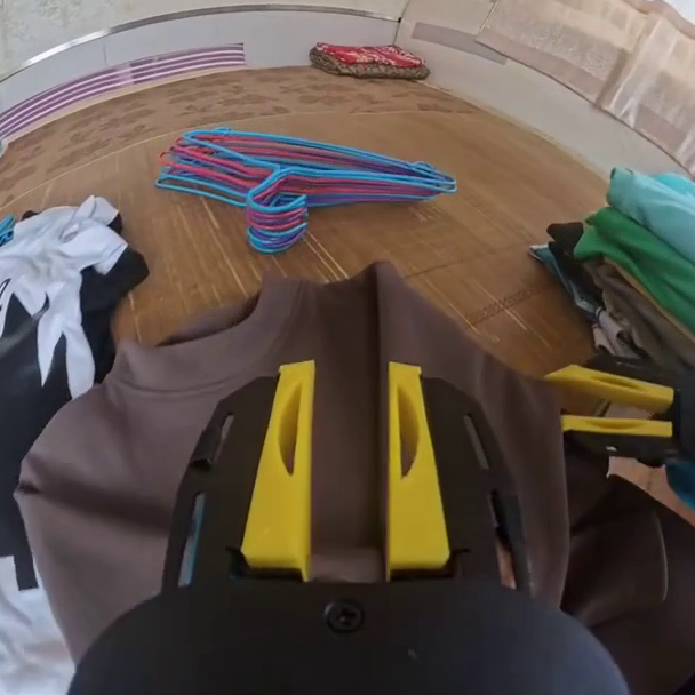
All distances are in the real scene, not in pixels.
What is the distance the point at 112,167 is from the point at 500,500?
901 millimetres

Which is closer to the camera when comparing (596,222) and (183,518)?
(183,518)

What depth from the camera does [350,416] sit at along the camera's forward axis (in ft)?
0.87

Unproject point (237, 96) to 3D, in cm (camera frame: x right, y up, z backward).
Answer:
(-41.3, 93.4, -95.5)

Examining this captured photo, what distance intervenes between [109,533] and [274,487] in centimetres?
20.8

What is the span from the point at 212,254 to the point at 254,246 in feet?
0.19

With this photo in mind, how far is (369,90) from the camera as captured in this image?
3.779 ft

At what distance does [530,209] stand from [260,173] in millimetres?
595

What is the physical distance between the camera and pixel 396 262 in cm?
43.5

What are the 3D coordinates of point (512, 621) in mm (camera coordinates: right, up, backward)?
(29, -48, -39)

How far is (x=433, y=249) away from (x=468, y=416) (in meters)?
0.43

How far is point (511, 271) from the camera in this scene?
47.1 cm

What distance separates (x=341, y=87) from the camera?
1.15 m

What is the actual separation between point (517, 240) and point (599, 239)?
0.20m

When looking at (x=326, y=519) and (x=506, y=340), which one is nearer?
(x=326, y=519)

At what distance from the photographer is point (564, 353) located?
38.0cm

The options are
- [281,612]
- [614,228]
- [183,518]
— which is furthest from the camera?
[614,228]

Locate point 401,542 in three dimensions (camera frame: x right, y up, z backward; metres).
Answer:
(0.012, -0.042, -0.061)

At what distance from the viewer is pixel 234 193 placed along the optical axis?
18.21 inches

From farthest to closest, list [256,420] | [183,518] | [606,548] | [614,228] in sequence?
[614,228] > [606,548] > [256,420] > [183,518]

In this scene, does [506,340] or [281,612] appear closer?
[281,612]

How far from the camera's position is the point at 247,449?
8.3 centimetres

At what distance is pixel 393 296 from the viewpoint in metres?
0.32
